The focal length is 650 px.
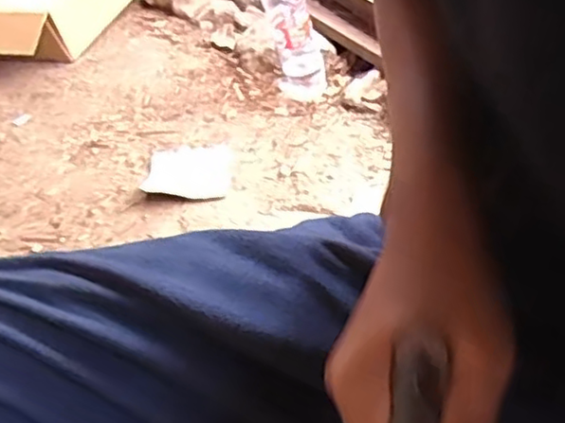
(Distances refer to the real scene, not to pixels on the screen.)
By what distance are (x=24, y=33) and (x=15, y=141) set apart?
0.637 ft

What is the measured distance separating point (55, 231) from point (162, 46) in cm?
48.7

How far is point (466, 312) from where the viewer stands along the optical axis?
0.232 metres

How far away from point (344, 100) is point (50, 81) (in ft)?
1.798

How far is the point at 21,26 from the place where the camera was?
46.88 inches

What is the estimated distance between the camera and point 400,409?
0.237 metres

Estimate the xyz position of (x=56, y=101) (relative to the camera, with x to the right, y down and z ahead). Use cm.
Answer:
(-36.7, -18.5, 118.8)

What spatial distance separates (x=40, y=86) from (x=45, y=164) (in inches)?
8.81

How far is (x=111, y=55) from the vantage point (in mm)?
1290

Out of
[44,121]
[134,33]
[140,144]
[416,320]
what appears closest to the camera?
[416,320]

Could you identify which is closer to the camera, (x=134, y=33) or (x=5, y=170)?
(x=5, y=170)

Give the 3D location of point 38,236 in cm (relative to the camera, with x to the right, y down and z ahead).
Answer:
(-30.7, 3.2, 92.4)

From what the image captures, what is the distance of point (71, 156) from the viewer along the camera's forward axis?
106.1cm

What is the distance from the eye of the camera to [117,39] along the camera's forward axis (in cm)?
132.8

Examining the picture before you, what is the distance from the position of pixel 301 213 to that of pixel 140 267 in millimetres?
505

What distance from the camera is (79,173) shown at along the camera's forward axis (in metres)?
1.020

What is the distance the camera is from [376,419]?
0.236 m

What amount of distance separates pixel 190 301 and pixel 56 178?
0.763m

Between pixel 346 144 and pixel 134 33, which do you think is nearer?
pixel 346 144

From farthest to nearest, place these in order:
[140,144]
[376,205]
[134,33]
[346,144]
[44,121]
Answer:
[134,33] → [44,121] → [140,144] → [346,144] → [376,205]

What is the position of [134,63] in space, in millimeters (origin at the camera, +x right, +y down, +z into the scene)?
(-255, -266, 1244)

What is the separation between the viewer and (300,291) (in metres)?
0.326

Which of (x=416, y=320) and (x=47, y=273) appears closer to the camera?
(x=416, y=320)
